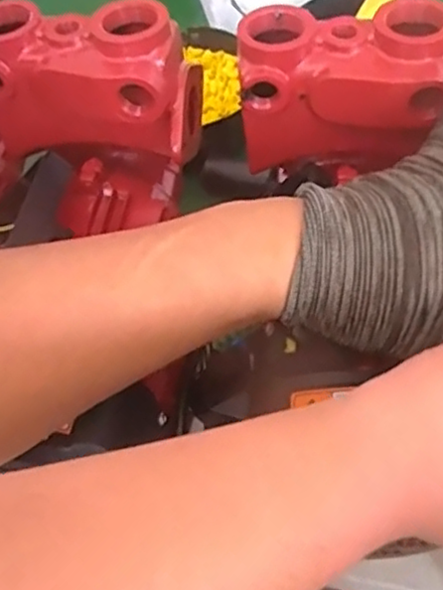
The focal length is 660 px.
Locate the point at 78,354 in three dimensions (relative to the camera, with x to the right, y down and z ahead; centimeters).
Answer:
(-5.5, 2.3, 26.1)

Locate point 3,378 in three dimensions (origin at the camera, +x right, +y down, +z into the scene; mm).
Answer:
(-82, 32, 257)

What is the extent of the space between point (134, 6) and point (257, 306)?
193 millimetres

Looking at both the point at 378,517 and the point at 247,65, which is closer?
the point at 378,517

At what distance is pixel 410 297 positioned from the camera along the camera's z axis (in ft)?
0.844

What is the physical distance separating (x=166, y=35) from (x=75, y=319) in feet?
0.574

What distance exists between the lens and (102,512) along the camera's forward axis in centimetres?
16.2

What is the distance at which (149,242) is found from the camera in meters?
0.270

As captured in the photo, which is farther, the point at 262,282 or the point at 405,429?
the point at 262,282

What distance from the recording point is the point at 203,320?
0.271 m

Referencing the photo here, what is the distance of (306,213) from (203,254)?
0.047 m

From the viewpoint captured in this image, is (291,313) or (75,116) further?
(75,116)

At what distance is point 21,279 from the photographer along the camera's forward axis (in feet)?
0.875

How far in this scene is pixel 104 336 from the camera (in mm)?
262

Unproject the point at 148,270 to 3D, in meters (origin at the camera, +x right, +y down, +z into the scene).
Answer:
(-0.029, -0.010, 0.263)

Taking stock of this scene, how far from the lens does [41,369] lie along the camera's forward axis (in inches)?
10.18

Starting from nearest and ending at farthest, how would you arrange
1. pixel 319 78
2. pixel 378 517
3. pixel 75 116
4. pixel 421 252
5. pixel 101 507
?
pixel 101 507
pixel 378 517
pixel 421 252
pixel 319 78
pixel 75 116

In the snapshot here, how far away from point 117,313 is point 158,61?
0.157 meters

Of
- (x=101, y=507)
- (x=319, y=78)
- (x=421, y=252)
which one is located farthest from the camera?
(x=319, y=78)

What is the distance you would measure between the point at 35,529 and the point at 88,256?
13.6 centimetres

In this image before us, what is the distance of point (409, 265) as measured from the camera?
0.256m

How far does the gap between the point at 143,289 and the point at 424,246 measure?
11.2 centimetres

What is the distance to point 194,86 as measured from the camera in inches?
15.38
